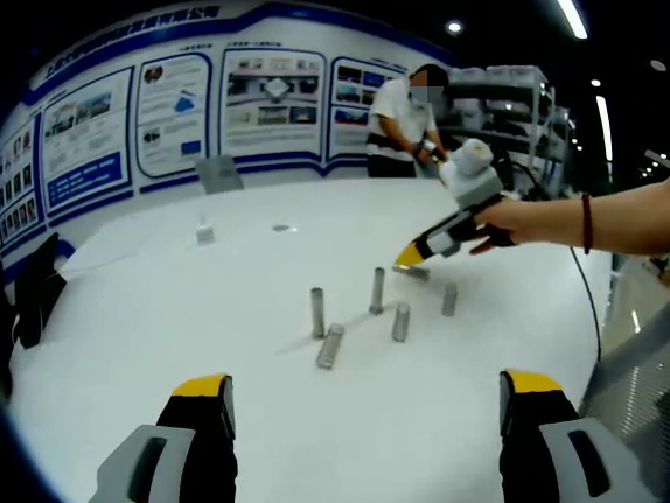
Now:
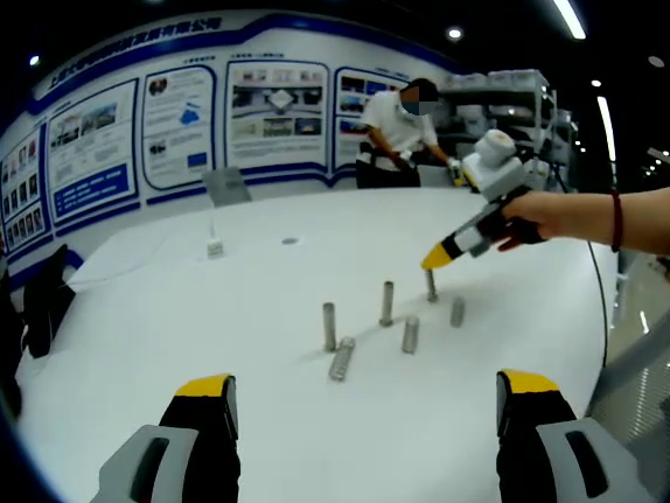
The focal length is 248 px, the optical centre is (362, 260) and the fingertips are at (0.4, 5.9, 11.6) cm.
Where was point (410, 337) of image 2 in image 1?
[400, 326]
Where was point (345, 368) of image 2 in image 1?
[333, 356]
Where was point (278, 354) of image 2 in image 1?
[266, 341]
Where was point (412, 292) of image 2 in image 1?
[403, 280]
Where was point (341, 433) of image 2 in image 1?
[329, 424]
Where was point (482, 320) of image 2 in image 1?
[474, 311]
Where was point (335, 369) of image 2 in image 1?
[323, 357]
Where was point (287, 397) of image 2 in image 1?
[275, 386]
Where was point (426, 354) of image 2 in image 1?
[417, 343]
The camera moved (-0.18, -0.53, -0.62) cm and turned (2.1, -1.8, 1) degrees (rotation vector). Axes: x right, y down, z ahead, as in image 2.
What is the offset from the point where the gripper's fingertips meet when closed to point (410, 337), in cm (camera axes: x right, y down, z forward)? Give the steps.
Match in image 1: (400, 326)
Lens distortion: small
Corrected for the turn = (400, 326) rotated by (-2.1, 1.8, -1) degrees = (410, 335)
Disparity in y = 335 - 337 = -2 px, too small to triangulate
Depth ≈ 26.4 cm
Right of the camera ≈ 5.4 cm
Down from the camera ≈ 8.6 cm
Offset = (right, down, depth) - fingertips = (5.4, 8.6, 26.4) - (0.4, 5.9, 11.6) = (5.0, 2.7, 14.8) cm
If I closed now, would that point be between the fingertips? no
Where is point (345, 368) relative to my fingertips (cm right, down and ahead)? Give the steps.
Match in image 1: (333, 356)
Lens distortion: small
Corrected for the turn = (333, 356) rotated by (-2.1, 1.8, -1) degrees = (342, 367)
Disparity in x = 342 - 345 = -3 px, too small to triangulate
Depth ≈ 22.6 cm
Right of the camera ≈ -1.7 cm
Down from the camera ≈ 10.6 cm
Offset = (right, down, depth) - fingertips = (-1.7, 10.6, 22.6) - (0.4, 5.9, 11.6) = (-2.1, 4.7, 11.0) cm
If I closed now, would that point be between the fingertips? no
